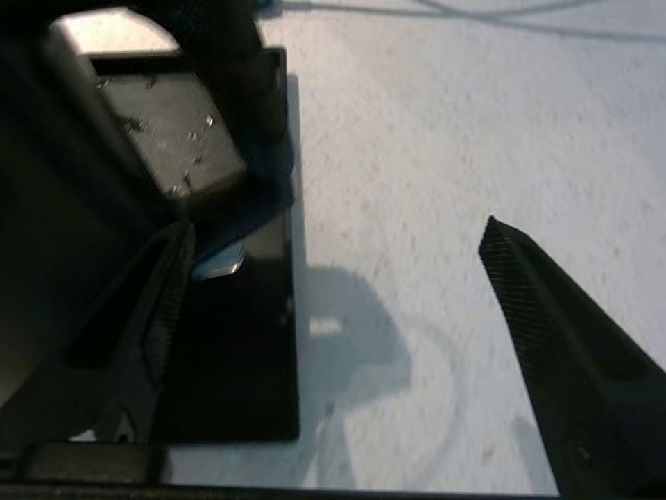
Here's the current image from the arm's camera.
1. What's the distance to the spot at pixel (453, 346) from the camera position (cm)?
24.2 centimeters.
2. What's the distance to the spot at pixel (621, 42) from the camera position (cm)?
34.4 centimeters.
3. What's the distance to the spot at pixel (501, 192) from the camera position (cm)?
28.7 centimeters.
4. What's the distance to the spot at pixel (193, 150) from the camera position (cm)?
28.0 centimeters.
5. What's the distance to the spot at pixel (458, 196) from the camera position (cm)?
28.3 centimeters.
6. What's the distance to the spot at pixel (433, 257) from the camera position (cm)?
26.4 centimeters.
